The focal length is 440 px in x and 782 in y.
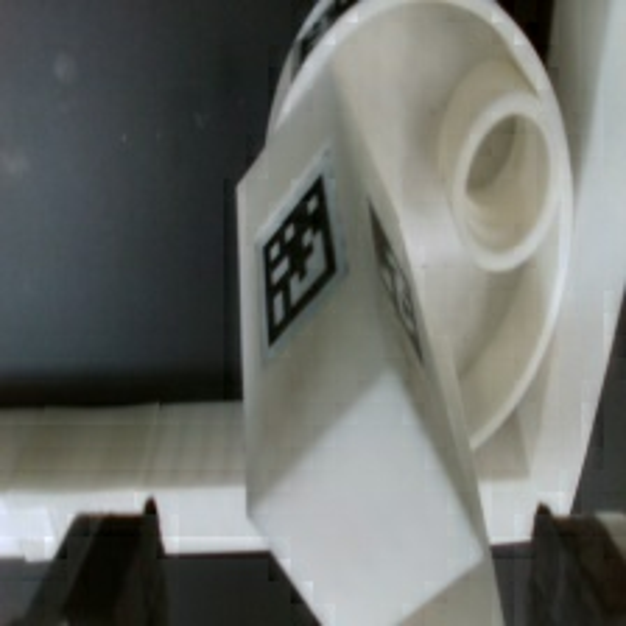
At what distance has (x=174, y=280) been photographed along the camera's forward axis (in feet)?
0.58

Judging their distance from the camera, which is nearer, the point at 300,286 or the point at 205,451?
the point at 300,286

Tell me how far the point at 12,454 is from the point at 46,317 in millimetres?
34

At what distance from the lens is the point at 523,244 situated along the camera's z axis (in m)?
0.14

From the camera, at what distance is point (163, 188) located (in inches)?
6.46

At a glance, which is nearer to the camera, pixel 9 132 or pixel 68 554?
pixel 68 554

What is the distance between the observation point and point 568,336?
149 mm

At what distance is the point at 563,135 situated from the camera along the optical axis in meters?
0.13

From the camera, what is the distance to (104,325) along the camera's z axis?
0.18 metres

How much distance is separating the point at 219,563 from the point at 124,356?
0.263 ft

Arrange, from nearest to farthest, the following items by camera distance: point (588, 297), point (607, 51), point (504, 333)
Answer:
point (607, 51) < point (588, 297) < point (504, 333)

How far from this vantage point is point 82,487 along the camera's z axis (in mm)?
171

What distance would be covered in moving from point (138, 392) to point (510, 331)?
0.501 ft

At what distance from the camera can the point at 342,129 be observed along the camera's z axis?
0.357ft

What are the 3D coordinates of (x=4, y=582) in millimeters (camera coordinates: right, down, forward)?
(-165, 81, 231)

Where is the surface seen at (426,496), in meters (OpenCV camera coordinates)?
(0.021, 0.020, 0.085)

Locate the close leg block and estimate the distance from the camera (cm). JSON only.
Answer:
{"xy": [308, 420], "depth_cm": 8.5}

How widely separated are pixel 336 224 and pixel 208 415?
0.11 meters

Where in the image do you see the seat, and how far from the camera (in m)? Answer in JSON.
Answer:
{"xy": [462, 169], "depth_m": 0.131}
